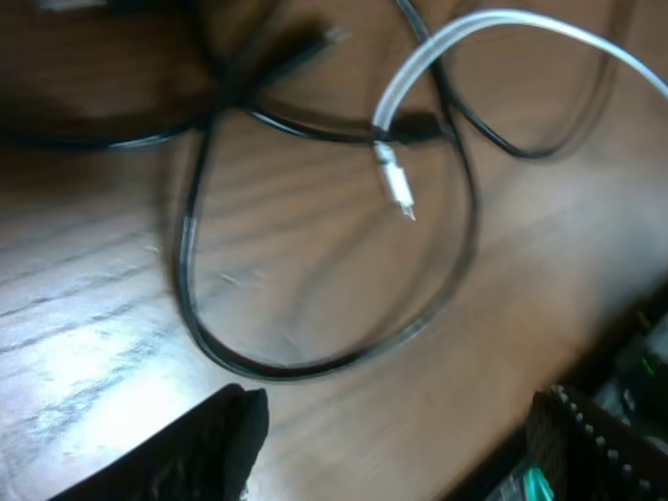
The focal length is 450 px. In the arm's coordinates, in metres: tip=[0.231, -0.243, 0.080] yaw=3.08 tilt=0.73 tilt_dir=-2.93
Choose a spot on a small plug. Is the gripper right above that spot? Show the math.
Small plug: pixel (391, 171)
Where the gripper would land: (229, 290)
Error right in the picture ≈ 0.075 m
Error up in the picture ≈ 0.038 m
Picture right, in the arm's axes = (cos(yaw), sin(yaw)) = (cos(3.08), sin(3.08)) = (-0.998, 0.062)
Picture up, in the arm's axes = (-sin(yaw), cos(yaw)) = (-0.062, -0.998)
Move = error right × picture right + error up × picture up = 0.075 × (-0.998, 0.062) + 0.038 × (-0.062, -0.998) = (-0.077, -0.033) m
Goal = tip + move = (0.231, -0.243) + (-0.077, -0.033) = (0.154, -0.276) m
Length of the move = √((-0.077)² + (-0.033)²) = 0.084 m
Lined up (within 0.02 m)? 0.084 ≥ 0.02, so no
